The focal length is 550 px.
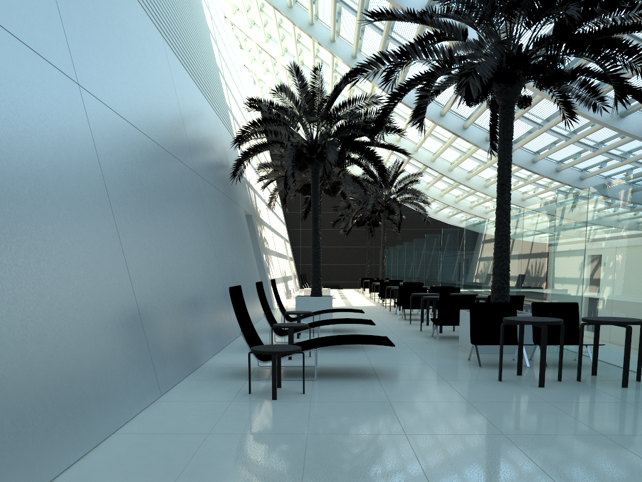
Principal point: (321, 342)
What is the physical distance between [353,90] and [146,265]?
69.1 feet

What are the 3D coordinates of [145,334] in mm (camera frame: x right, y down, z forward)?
(-1879, -92, 5841)

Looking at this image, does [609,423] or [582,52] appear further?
[582,52]

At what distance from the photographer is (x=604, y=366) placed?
7806 millimetres

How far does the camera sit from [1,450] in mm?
3118

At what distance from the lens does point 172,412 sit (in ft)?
17.2

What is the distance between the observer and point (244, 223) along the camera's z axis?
52.6 ft

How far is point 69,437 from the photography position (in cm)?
388

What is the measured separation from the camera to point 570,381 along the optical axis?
6712 millimetres

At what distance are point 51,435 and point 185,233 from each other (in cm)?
547

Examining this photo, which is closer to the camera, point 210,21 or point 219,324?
point 219,324

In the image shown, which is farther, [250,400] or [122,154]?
[122,154]

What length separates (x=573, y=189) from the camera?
8.63m

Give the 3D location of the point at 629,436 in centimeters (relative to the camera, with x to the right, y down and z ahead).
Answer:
(254, 77, 451)

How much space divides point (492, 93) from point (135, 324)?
25.2 ft

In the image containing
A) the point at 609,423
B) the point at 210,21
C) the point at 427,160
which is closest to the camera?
the point at 609,423

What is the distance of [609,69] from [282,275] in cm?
1922

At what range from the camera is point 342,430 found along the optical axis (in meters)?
4.66

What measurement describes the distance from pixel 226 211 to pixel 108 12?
630 cm

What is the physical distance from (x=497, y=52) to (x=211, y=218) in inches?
239

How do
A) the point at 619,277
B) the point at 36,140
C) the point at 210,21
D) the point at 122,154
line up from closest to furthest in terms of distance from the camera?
the point at 36,140, the point at 122,154, the point at 619,277, the point at 210,21

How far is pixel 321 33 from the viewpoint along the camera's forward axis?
19.8 metres

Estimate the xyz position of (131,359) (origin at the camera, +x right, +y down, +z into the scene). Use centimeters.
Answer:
(-184, 17, 530)
